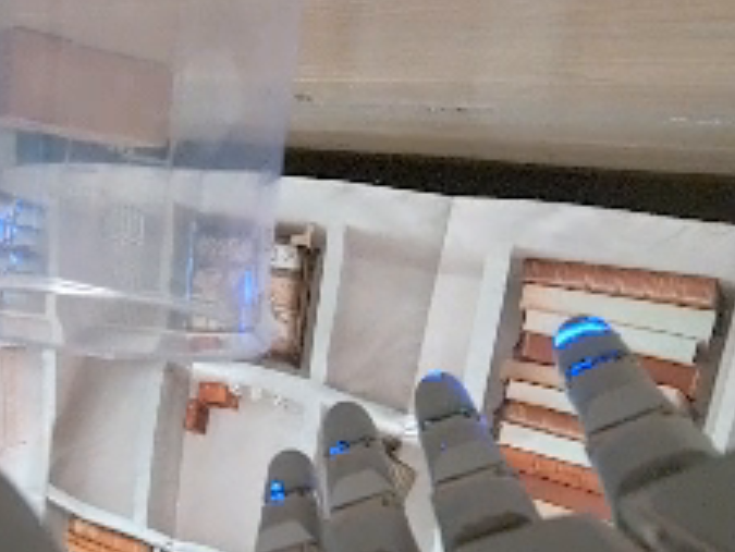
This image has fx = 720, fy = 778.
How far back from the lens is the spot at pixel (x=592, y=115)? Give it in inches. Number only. 17.1
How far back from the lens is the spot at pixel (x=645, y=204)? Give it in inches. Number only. 25.1
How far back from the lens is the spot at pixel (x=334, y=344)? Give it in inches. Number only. 28.1
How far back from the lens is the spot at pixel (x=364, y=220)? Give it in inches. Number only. 27.4
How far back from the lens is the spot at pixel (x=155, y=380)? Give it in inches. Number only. 30.6
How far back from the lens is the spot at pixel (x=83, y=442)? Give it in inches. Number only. 32.1
